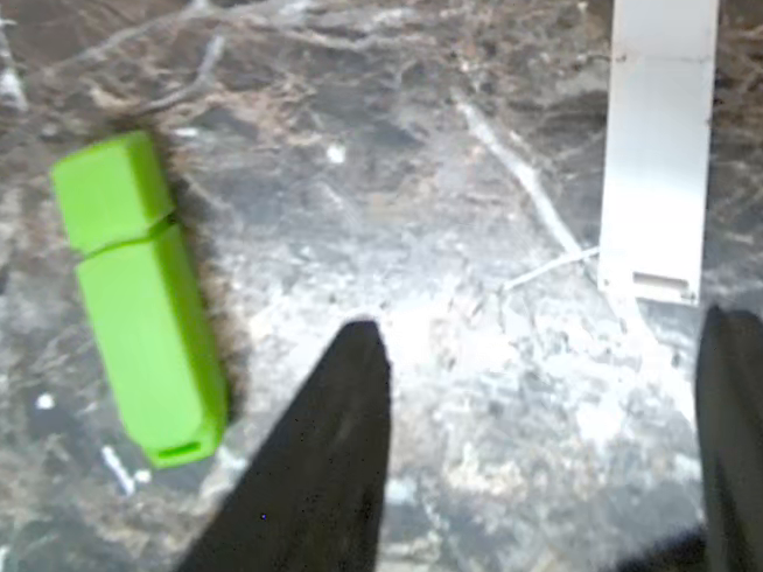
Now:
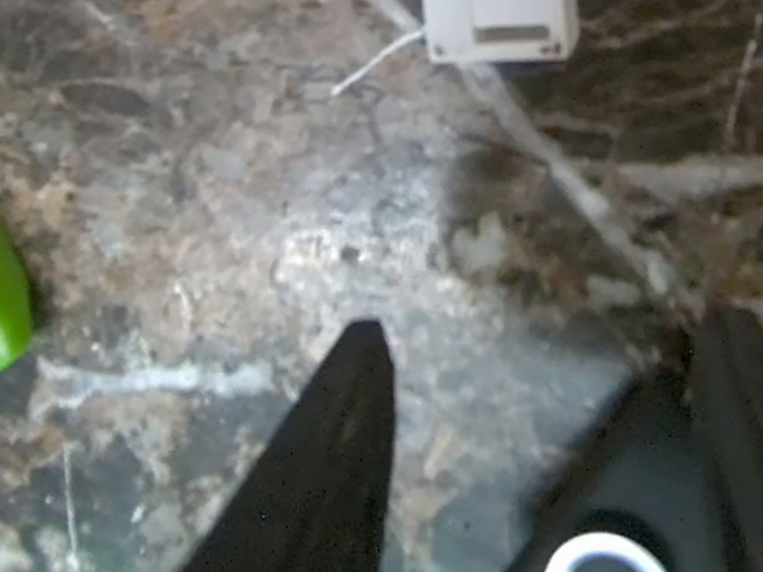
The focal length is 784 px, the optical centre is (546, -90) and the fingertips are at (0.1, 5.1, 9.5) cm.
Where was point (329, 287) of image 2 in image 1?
[474, 431]
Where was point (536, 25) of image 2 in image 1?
[679, 278]
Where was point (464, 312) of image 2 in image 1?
[577, 466]
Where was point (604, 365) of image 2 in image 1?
[678, 523]
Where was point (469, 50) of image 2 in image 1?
[627, 286]
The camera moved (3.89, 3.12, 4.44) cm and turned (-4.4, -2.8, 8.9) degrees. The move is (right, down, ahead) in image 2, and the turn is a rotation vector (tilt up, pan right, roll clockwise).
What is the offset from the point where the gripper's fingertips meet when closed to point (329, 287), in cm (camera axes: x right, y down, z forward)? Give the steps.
In image 1: (474, 431)
Lens distortion: small
With the camera's turn undone = (474, 431) rotated by (4.4, 2.8, -8.9) degrees = (588, 350)
Shift in x = 588 - 329 = 259 px
Pixels from centre = 588 - 546 = 42 px
Depth = (focal length · move right - pixels from centre · move ahead) / shift = (784 · 3.89 - 42 · 4.44) / 259 = (3049.76 - 186.48) / 259 = 2863.28 / 259 = 11.1 cm
Right of the camera ≈ -3.1 cm
Down from the camera ≈ 4.9 cm
From the fingertips = (right, down, depth) - fingertips = (-3.1, 4.9, 11.1) - (0.1, 5.1, 9.5) = (-3.2, -0.2, 1.6) cm
Between the fingers? maybe
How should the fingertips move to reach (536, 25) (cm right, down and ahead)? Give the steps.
In image 1: (679, 278)
Lens distortion: small
With the camera's turn undone = (679, 278) rotated by (4.4, 2.8, -8.9) degrees = (764, 184)
Shift in x = 764 - 536 = 228 px
Pixels from centre = 764 - 546 = 218 px
Depth = (focal length · move right - pixels from centre · move ahead) / shift = (784 · 3.89 - 218 · 4.44) / 228 = (3049.76 - 967.92) / 228 = 2081.84 / 228 = 9.1 cm
Right of the camera = (x - centre x) · depth / focal length = (536 - 546) · 9.1 / 784 = -0.1 cm
Down from the camera = (y - centre y) · depth / focal length = (25 - (-90)) · 9.1 / 784 = 1.3 cm
From the fingertips = (right, down, depth) - fingertips = (-0.1, 1.3, 9.1) - (0.1, 5.1, 9.5) = (-0.2, -3.8, -0.4) cm
Between the fingers? no
